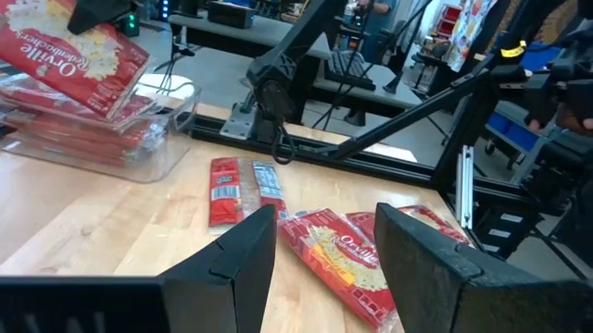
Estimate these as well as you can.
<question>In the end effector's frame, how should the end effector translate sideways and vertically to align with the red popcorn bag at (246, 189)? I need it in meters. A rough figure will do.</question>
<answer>Go 0.09 m to the left and 0.12 m down.</answer>
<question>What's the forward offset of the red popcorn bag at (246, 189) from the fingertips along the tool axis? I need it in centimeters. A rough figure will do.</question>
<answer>Roughly 30 cm ahead of the tips.</answer>
